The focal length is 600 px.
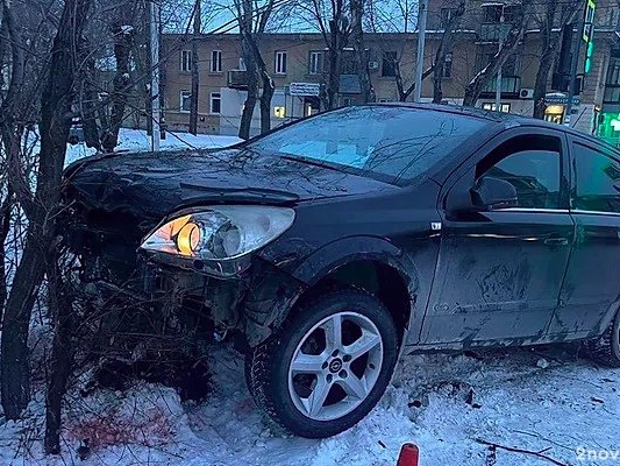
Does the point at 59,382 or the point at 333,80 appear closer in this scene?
the point at 59,382

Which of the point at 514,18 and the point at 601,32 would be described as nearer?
the point at 514,18

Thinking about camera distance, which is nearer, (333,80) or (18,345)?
(18,345)

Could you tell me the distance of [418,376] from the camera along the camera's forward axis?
3737 mm

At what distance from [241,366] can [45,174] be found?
1.64 meters

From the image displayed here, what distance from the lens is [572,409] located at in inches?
142

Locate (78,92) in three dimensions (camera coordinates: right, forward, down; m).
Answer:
(-0.94, 2.45, -0.57)

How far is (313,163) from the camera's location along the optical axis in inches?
137

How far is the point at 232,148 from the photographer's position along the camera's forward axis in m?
4.09

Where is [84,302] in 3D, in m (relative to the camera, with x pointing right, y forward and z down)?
(-0.99, 2.63, 0.30)

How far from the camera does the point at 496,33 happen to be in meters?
33.9

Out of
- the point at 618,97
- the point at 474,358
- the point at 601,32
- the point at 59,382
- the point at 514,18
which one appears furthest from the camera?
the point at 618,97

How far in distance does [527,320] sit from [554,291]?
267mm

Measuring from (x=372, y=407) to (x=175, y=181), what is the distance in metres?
1.50

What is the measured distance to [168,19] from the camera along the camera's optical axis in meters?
3.90

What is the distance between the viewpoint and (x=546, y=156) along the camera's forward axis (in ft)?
12.4

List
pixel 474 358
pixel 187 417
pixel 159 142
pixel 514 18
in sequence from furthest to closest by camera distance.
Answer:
pixel 514 18
pixel 159 142
pixel 474 358
pixel 187 417

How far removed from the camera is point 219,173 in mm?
3039

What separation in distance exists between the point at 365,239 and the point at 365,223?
3.2 inches

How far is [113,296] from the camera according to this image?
2.59 meters

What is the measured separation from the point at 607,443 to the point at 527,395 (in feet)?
1.83

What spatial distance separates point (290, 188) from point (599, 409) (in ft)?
7.88

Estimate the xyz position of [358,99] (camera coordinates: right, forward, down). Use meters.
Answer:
(2.97, 36.44, -8.09)
